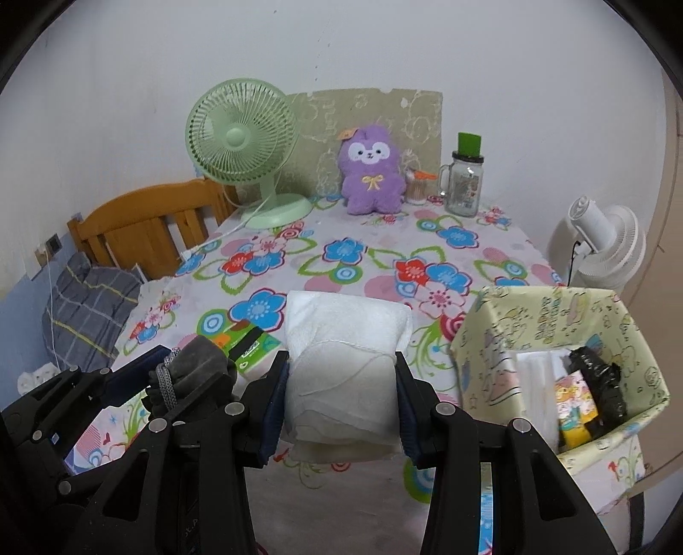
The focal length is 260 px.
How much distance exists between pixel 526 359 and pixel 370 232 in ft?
1.15

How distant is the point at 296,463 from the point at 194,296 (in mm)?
304

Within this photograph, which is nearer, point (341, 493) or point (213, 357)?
point (213, 357)

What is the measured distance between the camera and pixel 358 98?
49.9 centimetres

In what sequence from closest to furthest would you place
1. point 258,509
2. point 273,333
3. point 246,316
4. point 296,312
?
1. point 296,312
2. point 258,509
3. point 273,333
4. point 246,316

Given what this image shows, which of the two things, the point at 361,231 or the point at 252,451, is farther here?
the point at 361,231

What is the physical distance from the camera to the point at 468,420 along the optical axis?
6.7cm

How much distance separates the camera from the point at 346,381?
9.3cm

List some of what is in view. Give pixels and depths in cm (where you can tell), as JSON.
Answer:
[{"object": "purple plush toy", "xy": [372, 171], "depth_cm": 50.6}, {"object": "white fan", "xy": [606, 243]}, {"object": "folded white cloth", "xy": [346, 363], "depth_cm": 9.7}, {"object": "pale yellow patterned box", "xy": [551, 325], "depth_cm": 20.2}]

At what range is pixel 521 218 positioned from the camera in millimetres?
635

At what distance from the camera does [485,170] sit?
56.9 centimetres

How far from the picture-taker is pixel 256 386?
90 millimetres

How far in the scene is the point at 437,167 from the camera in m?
0.59

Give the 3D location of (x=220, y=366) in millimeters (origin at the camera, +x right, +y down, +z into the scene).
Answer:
(-65, 40, 131)

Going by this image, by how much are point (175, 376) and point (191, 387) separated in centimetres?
1.3

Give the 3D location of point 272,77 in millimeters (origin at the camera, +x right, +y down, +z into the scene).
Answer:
(-164, -524, 465)

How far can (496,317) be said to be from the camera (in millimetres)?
168

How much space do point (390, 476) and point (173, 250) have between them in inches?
36.64
